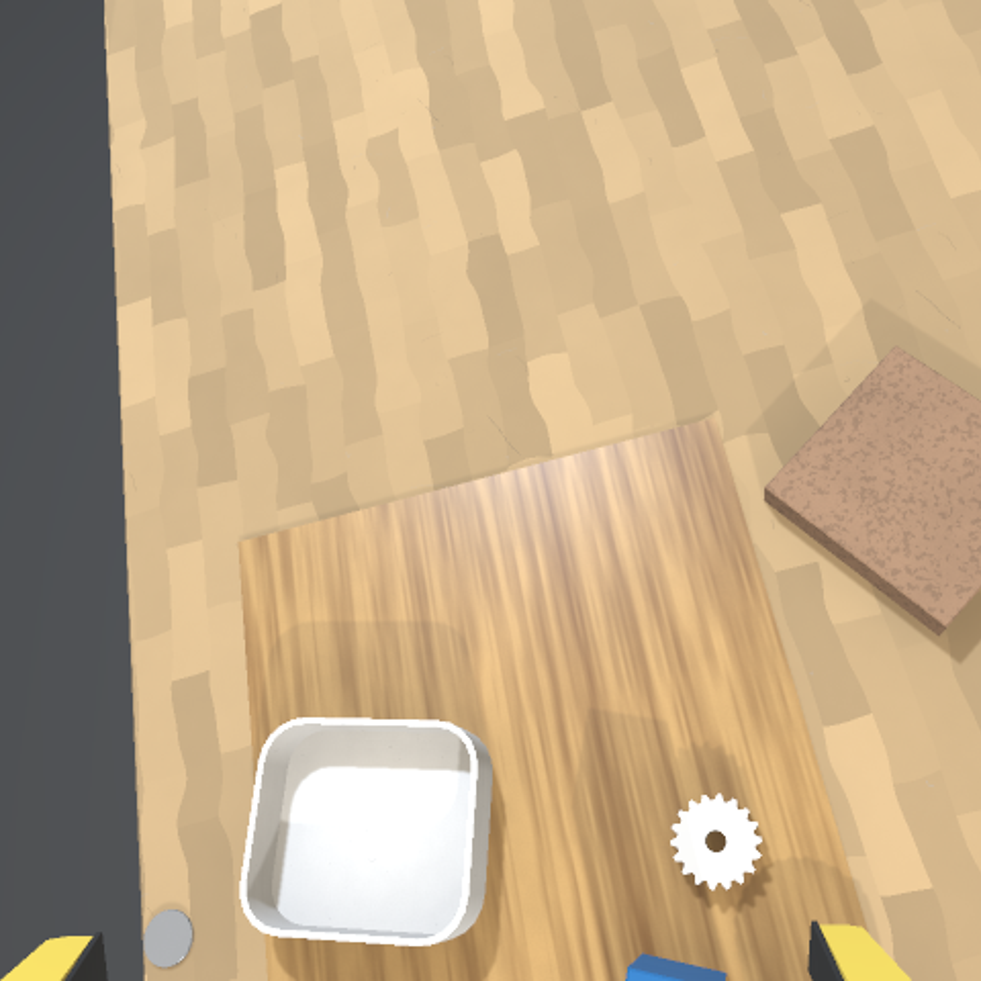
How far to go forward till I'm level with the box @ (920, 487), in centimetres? 31.0
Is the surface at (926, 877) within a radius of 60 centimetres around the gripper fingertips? yes
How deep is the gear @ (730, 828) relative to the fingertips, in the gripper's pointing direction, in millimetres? 247
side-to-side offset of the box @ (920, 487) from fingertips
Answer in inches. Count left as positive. -7.8
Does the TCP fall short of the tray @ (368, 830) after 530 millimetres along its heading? no
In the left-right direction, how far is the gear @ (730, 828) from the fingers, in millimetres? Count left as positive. -99
